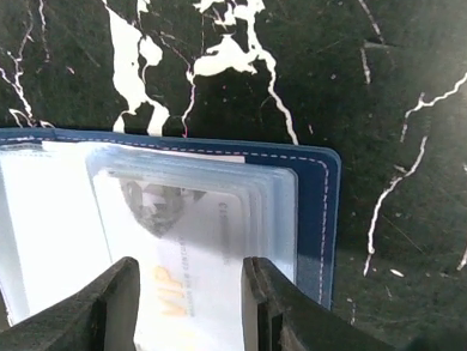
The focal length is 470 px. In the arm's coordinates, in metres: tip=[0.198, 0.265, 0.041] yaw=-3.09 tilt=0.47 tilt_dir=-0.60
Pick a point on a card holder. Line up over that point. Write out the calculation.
Card holder: at (61, 201)
Where the gripper would land: (209, 233)
Offset right in the image ≈ -0.060 m
Offset up in the image ≈ -0.002 m
Image right, in the arm's axes = (cos(yaw), sin(yaw)) = (cos(-3.09), sin(-3.09)) = (-0.999, -0.052)
Image up, in the arm's axes = (-sin(yaw), cos(yaw)) = (0.052, -0.999)
Move = offset right · image right + offset up · image up = -0.060 · (-0.999, -0.052) + (-0.002) · (0.052, -0.999) = (0.060, 0.005) m
Target = tip + move = (0.198, 0.265) + (0.060, 0.005) = (0.258, 0.270) m
Length of the move = √(0.060² + 0.005²) = 0.060 m
Lined up to begin with (within 0.02 m)? 0.060 ≥ 0.02, so no
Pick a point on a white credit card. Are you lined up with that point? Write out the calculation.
White credit card: at (183, 234)
Where the gripper would land: (209, 233)
Offset right in the image ≈ -0.009 m
Offset up in the image ≈ -0.003 m
Image right, in the arm's axes = (cos(yaw), sin(yaw)) = (cos(-3.09), sin(-3.09)) = (-0.999, -0.052)
Image up, in the arm's axes = (-sin(yaw), cos(yaw)) = (0.052, -0.999)
Move = offset right · image right + offset up · image up = -0.009 · (-0.999, -0.052) + (-0.003) · (0.052, -0.999) = (0.009, 0.003) m
Target = tip + move = (0.198, 0.265) + (0.009, 0.003) = (0.207, 0.268) m
Length of the move = √(0.009² + 0.003²) = 0.009 m
Lined up (within 0.02 m)? 0.009 < 0.02, so yes
